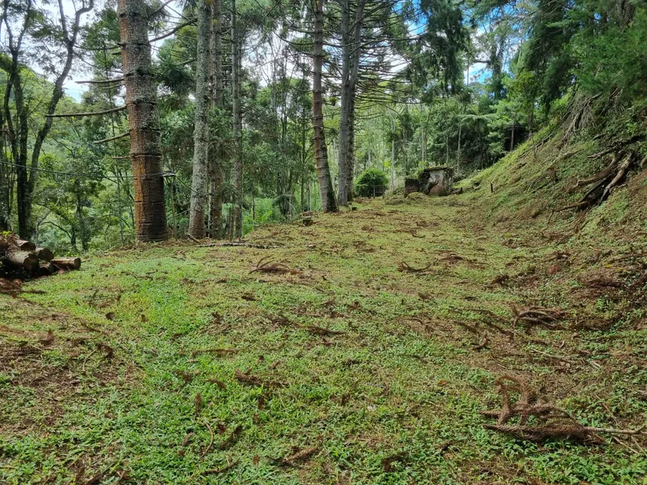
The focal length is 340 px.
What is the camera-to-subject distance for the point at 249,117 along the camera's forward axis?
1241 cm

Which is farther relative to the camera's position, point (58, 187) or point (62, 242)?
point (62, 242)

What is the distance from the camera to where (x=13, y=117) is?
11.0m

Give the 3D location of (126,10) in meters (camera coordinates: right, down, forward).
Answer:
(-2.71, -3.20, 4.75)

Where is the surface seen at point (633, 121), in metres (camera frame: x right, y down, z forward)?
(4.55, -1.78, 5.07)

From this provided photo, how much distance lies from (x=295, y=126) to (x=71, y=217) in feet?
33.5

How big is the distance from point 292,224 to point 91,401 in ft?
22.1

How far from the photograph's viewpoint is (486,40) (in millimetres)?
9349

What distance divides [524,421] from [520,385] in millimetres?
292

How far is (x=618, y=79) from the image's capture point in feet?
11.2

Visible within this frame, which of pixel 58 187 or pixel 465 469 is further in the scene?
pixel 58 187

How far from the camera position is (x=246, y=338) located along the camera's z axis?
2415 millimetres

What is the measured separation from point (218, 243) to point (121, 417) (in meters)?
4.07

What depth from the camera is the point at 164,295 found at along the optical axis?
10.0ft

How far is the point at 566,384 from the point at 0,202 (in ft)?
40.8

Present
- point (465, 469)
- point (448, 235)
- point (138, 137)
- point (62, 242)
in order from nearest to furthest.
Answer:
1. point (465, 469)
2. point (138, 137)
3. point (448, 235)
4. point (62, 242)

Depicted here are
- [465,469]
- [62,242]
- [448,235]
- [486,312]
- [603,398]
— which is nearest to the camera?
[465,469]

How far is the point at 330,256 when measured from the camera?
499cm

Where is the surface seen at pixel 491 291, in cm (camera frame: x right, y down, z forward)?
(172, 50, 353)

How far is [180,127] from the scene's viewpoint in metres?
7.54

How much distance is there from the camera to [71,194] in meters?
13.2

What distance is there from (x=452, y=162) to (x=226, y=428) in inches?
865

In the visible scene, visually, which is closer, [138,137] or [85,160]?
[138,137]
